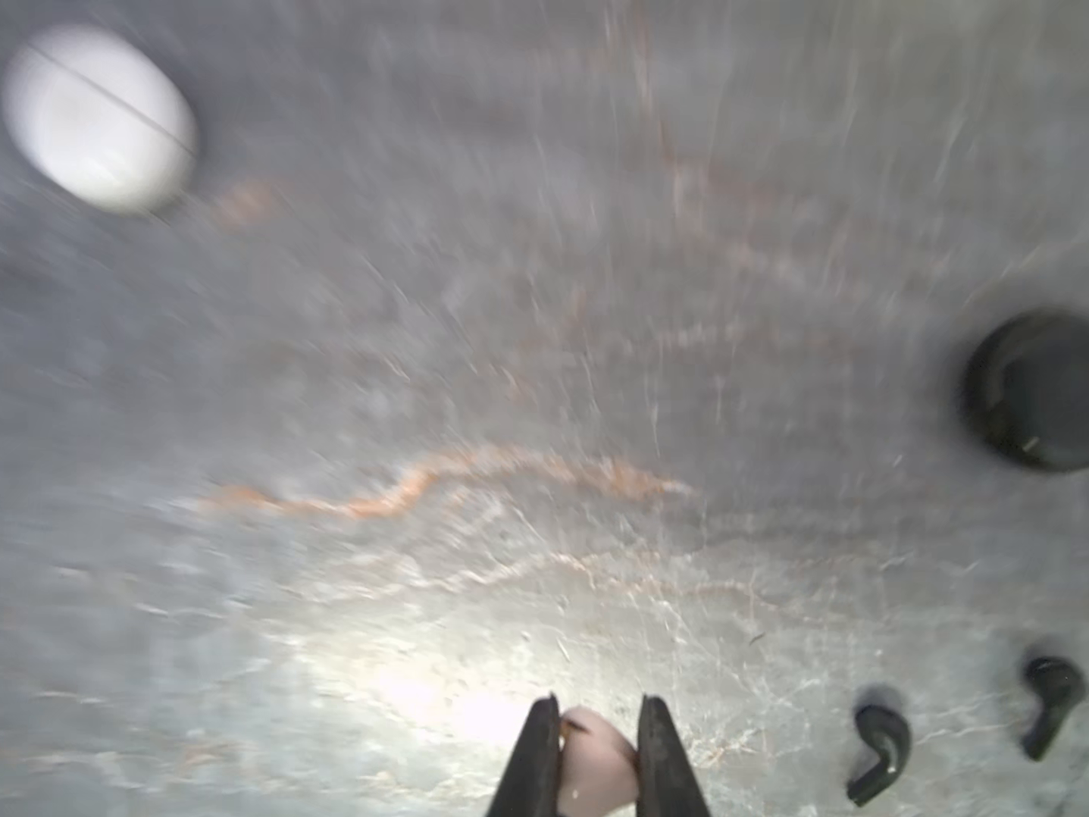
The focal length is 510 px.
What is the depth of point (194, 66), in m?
0.18
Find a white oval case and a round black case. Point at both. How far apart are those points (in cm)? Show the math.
White oval case: at (98, 117), depth ≈ 16.5 cm
Round black case: at (1052, 390), depth ≈ 15.8 cm
Difference across the image ≈ 31.3 cm
Depth difference = 16.5 - 15.8 = 0.7 cm
Distance = sqrt(difference across the image^2 + depth difference^2) = sqrt(31.3^2 + 0.7^2) = 31.3 cm
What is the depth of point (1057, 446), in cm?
15.8
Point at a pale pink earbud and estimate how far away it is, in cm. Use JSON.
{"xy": [596, 763], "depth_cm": 8.7}
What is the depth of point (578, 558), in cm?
17.9
